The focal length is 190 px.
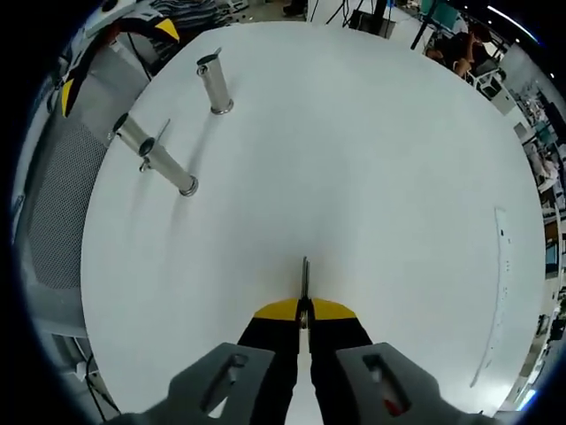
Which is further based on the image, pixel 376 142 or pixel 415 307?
pixel 376 142

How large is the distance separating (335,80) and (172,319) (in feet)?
0.993

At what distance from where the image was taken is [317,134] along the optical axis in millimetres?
158

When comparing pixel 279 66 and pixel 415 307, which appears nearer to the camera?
pixel 415 307

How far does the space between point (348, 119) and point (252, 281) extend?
0.556 ft

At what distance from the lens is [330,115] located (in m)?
0.165

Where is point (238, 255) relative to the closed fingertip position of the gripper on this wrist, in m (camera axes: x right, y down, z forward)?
(-0.045, -0.034, 0.002)

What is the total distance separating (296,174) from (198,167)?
8.6 cm

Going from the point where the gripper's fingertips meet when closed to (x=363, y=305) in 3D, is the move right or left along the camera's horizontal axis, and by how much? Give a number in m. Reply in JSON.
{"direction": "right", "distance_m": 0.047}

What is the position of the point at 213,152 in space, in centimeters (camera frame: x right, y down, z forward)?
(-7.3, -5.7, 14.9)

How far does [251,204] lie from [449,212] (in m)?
0.193

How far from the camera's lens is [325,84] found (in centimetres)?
18.0

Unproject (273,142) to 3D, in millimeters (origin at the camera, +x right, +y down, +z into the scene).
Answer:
(-19, -64, 153)

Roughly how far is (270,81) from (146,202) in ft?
0.619

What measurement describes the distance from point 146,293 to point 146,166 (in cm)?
10.8

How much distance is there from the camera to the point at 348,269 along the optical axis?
0.129 m

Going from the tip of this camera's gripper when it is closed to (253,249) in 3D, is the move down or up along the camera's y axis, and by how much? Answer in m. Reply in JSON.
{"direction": "up", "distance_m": 0.039}

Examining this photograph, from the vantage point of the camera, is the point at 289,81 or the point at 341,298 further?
the point at 289,81

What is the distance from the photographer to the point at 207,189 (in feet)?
0.457

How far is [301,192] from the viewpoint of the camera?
142 mm

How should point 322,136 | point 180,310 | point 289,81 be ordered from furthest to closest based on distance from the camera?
1. point 289,81
2. point 322,136
3. point 180,310

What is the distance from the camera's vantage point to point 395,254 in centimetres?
13.3

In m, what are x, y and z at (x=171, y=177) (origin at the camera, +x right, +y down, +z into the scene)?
(-0.087, -0.028, 0.108)

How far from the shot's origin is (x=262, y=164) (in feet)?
0.483

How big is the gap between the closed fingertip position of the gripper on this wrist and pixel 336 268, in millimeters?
36

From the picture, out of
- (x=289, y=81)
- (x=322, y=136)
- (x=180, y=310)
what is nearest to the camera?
(x=180, y=310)

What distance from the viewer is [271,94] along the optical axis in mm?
171
